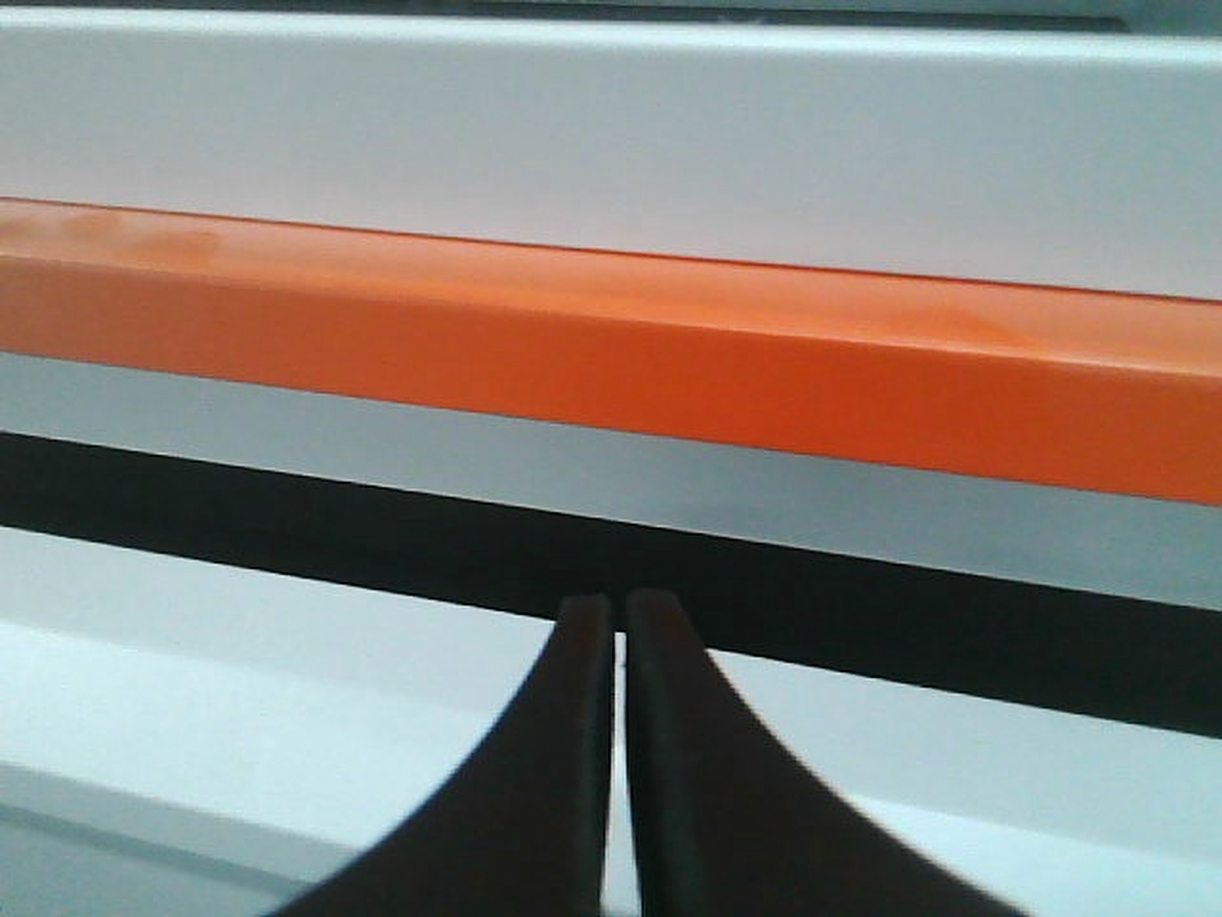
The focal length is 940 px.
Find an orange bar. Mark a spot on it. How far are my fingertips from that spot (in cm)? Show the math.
Where the fingertips would meet: pixel (614, 661), depth: about 12.0 cm
Orange bar: pixel (995, 381), depth: about 15.4 cm
Ahead = object depth - fingertip depth = 15.4 - 12.0 = 3.4 cm
Right of the fingertips: about 6.2 cm
Down from the fingertips: about -3.7 cm
Total distance = sqrt(ahead^2 + right^2 + down^2) = sqrt(3.4^2 + 6.2^2 + (-3.7)^2) = 8.0 cm
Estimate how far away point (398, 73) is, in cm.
16.8
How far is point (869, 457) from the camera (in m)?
0.165
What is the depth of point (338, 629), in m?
0.236
